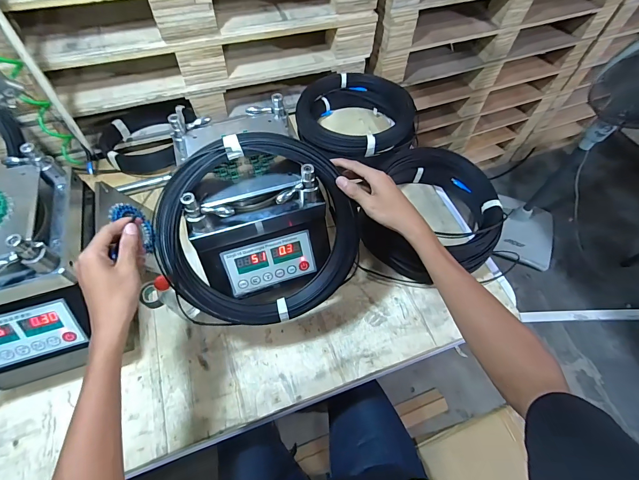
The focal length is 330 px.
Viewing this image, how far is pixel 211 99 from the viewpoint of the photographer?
0.950 meters

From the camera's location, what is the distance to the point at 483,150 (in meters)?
1.719

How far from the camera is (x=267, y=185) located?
51.5cm

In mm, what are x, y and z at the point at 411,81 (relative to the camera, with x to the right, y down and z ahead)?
(319, -548, 1139)

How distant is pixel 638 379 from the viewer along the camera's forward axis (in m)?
1.285

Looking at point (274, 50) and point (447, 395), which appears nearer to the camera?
point (274, 50)

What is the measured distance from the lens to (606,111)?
1040 millimetres

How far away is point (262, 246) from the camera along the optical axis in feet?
1.828

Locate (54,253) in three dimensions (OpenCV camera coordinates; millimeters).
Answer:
(-373, 19, 465)

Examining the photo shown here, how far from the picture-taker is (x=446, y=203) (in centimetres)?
83.2

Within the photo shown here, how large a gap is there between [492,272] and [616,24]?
1.253 metres

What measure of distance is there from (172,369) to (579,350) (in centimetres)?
152.2

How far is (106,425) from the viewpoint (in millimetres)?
358

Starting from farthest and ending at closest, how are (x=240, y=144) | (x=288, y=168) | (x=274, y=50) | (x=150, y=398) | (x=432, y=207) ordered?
1. (x=274, y=50)
2. (x=432, y=207)
3. (x=150, y=398)
4. (x=288, y=168)
5. (x=240, y=144)

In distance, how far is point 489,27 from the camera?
1.076 metres

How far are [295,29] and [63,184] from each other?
67.1cm

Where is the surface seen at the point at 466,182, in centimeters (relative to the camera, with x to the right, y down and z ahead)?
(34.9, -13.6, 78.2)

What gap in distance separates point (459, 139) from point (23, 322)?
1544mm

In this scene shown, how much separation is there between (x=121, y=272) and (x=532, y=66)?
1.627m

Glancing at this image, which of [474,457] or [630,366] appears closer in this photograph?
[474,457]

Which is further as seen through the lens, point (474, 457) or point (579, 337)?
point (579, 337)

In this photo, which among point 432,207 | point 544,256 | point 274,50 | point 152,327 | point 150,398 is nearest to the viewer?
point 150,398

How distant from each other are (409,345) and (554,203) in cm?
137.6
